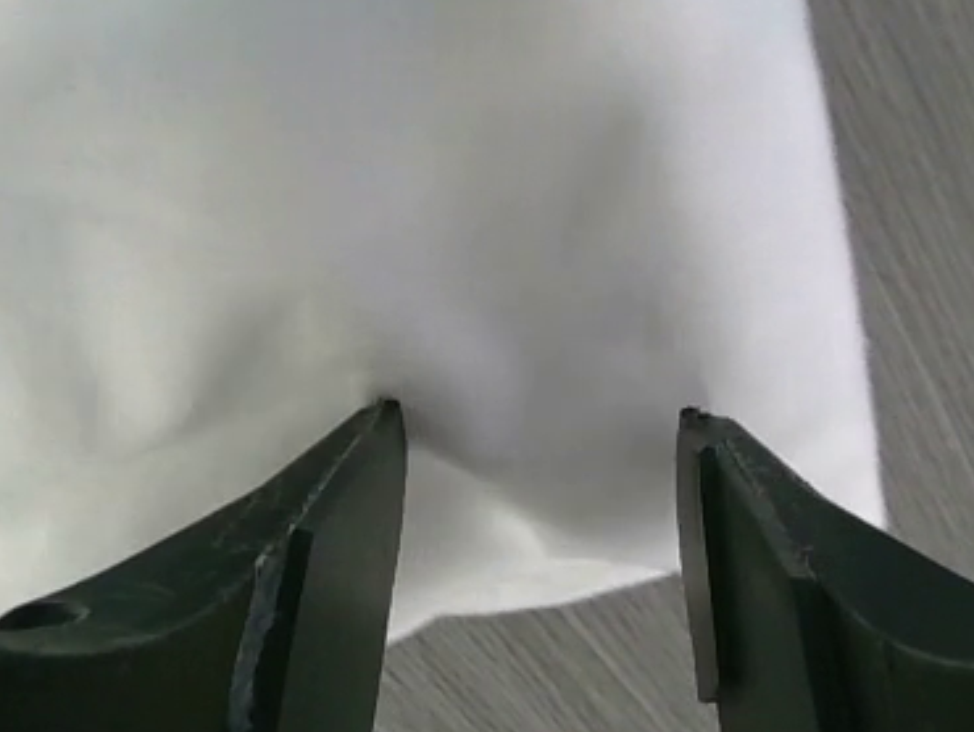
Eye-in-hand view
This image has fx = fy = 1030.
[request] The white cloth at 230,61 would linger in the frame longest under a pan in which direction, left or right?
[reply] Left.
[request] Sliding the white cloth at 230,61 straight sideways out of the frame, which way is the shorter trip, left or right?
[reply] Left.
